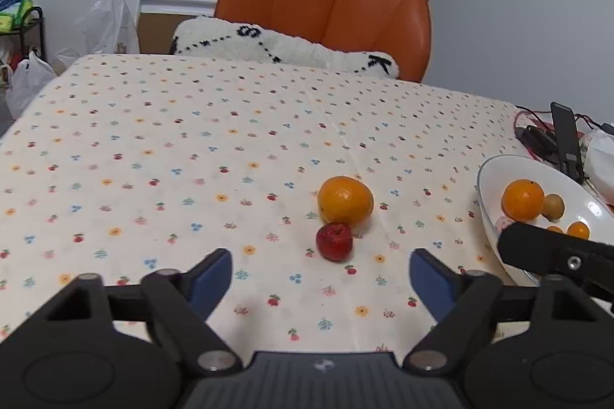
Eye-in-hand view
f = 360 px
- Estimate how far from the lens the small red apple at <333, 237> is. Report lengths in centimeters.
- 22.2 centimeters
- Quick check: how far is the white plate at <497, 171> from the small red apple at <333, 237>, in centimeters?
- 18.6 centimeters
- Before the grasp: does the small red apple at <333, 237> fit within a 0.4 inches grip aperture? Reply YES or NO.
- NO
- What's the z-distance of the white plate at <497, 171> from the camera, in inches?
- 12.3 inches
